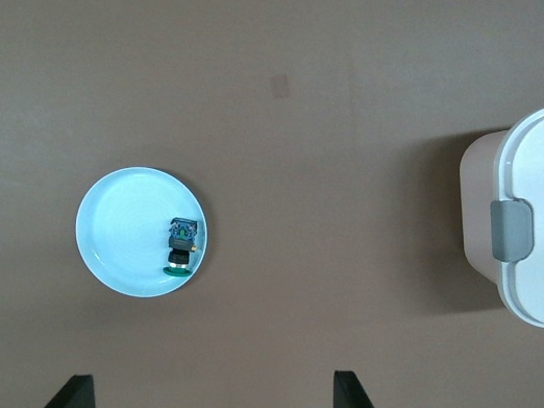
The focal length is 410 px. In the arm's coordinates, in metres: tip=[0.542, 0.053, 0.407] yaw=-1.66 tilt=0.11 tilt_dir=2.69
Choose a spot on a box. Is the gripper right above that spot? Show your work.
Box: at (530, 222)
Going straight down, the gripper lands at: (245, 215)
Gap right in the image: about 0.295 m
Gap up in the image: about 0.014 m
Image right, in the arm's axes = (cos(yaw), sin(yaw)) = (cos(-1.66), sin(-1.66)) = (-0.089, -0.996)
Image up, in the arm's axes = (-sin(yaw), cos(yaw)) = (0.996, -0.089)
Move = gap right * image right + gap up * image up = 0.295 * (-0.089, -0.996) + 0.014 * (0.996, -0.089) = (-0.012, -0.295) m
Target = tip + move = (0.542, 0.053) + (-0.012, -0.295) = (0.530, -0.242) m
Length of the move = sqrt((-0.012)^2 + (-0.295)^2) = 0.295 m
Lined up (within 0.02 m)? 0.295 >= 0.02, so no
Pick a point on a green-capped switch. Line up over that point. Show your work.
Green-capped switch: at (181, 244)
Going straight down, the gripper lands at: (245, 215)
Gap right in the image: about -0.086 m
Gap up in the image: about -0.033 m
Image right, in the arm's axes = (cos(yaw), sin(yaw)) = (cos(-1.66), sin(-1.66)) = (-0.089, -0.996)
Image up, in the arm's axes = (-sin(yaw), cos(yaw)) = (0.996, -0.089)
Move = gap right * image right + gap up * image up = -0.086 * (-0.089, -0.996) + (-0.033) * (0.996, -0.089) = (-0.025, 0.089) m
Target = tip + move = (0.542, 0.053) + (-0.025, 0.089) = (0.517, 0.142) m
Length of the move = sqrt((-0.025)^2 + 0.089^2) = 0.092 m
Lined up before the move (within 0.02 m)? 0.092 >= 0.02, so no
